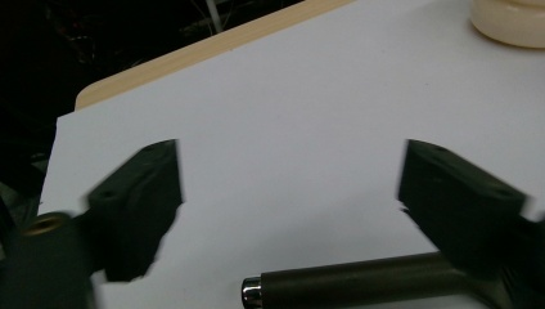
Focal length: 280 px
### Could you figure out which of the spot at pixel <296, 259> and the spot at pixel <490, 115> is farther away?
The spot at pixel <490, 115>.

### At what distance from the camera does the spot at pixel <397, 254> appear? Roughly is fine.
145 millimetres.

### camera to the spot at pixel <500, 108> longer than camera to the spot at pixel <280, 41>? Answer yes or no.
No.

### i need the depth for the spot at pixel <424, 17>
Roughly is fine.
284 millimetres.

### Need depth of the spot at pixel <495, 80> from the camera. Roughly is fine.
210 millimetres.

